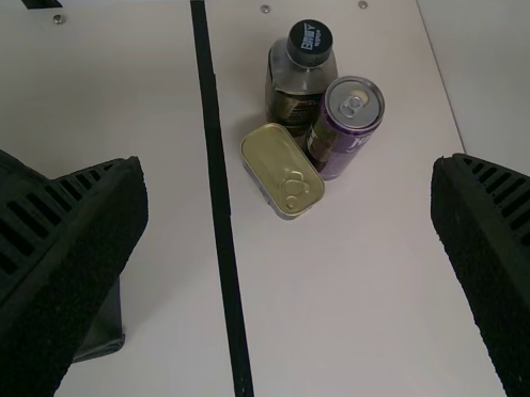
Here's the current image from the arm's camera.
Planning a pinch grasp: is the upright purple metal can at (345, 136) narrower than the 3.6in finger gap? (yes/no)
Yes
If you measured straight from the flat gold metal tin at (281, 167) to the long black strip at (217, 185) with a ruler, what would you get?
Somewhere around 3.3in.
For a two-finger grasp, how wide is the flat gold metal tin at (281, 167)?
I'd put it at 2.3in.
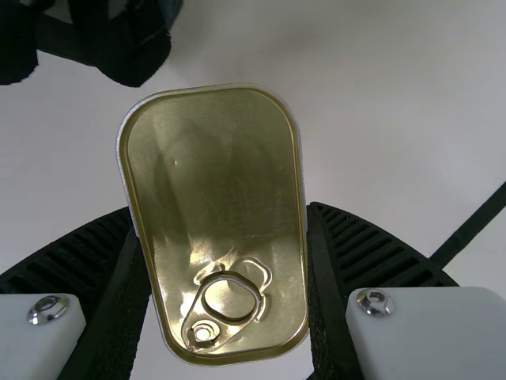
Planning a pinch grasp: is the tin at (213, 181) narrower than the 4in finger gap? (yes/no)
Yes
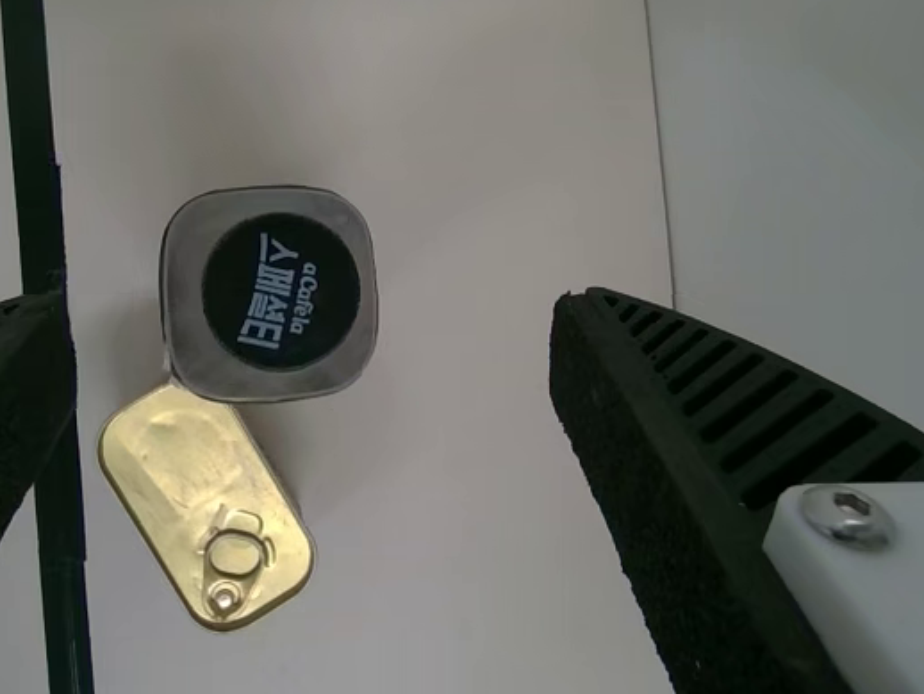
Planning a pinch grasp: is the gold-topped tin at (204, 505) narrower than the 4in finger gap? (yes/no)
Yes
